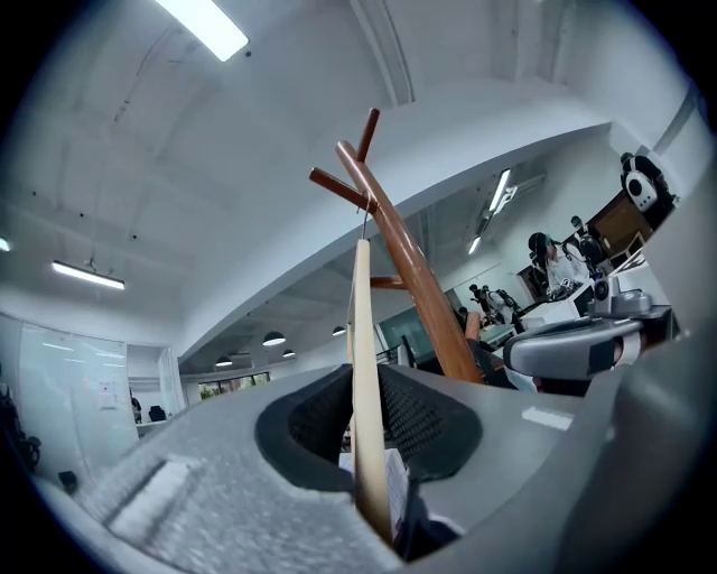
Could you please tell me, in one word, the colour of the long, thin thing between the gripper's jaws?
Beige
Estimate the real-world distance between the brown coat rack @ <415, 270> and the spot at <440, 395>. Give it in centimetres. Digits only.
12
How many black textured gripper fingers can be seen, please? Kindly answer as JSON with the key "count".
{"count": 2}
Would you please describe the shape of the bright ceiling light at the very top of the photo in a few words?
A long rectangle
Can you tell how much farther the camera is from the spot at <487, 260> than from the brown coat rack @ <415, 270>? Give it in centimetres. Digits only.
501
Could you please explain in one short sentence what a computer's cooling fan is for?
It moves air through the computer to keep its parts from overheating.
